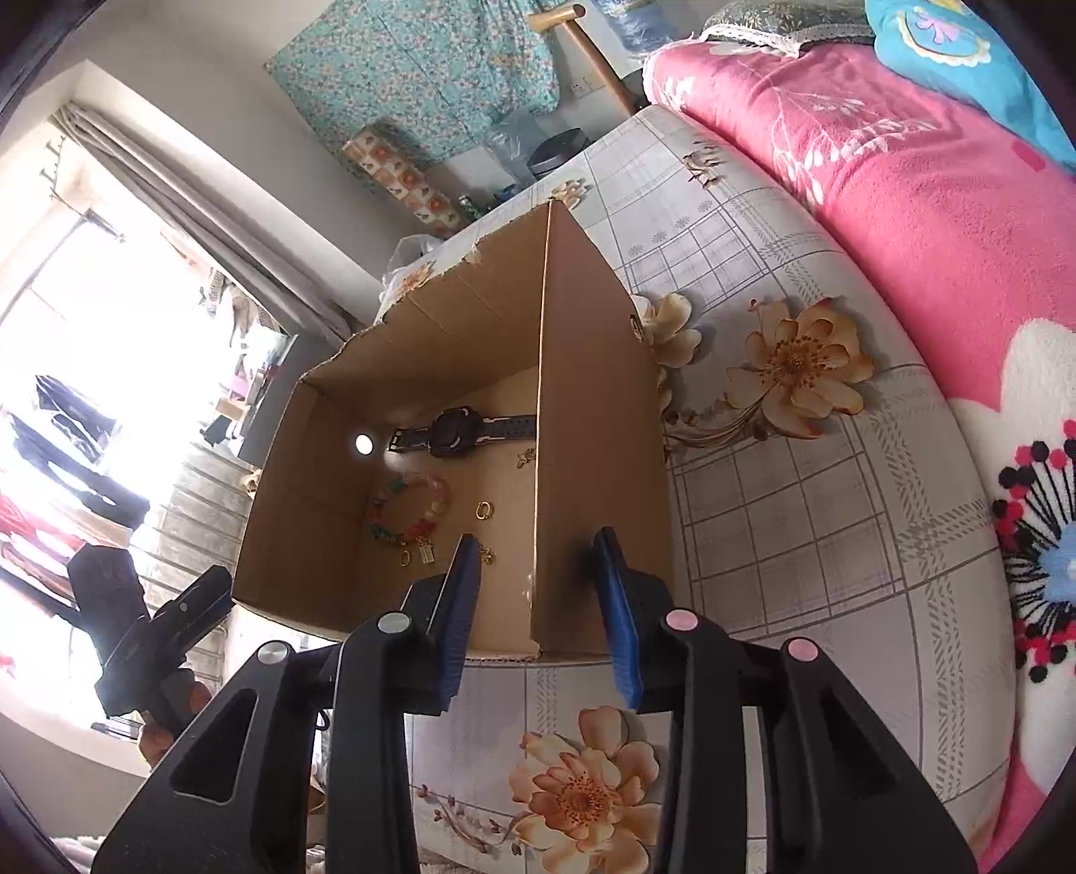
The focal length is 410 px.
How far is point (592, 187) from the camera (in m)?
0.42
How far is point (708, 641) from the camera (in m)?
0.07
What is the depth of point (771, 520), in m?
0.16
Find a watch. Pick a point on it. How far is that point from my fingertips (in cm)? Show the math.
Where the fingertips would meet: at (536, 558), depth ≈ 12.9 cm
Watch: at (465, 430), depth ≈ 31.4 cm
Ahead = object depth − fingertip depth = 31.4 − 12.9 = 18.5 cm
Right of the fingertips ≈ -5.4 cm
Down from the fingertips ≈ -4.7 cm
Distance = √(ahead² + right² + down²) = √(18.5² + (-5.4)² + (-4.7)²) = 19.8 cm
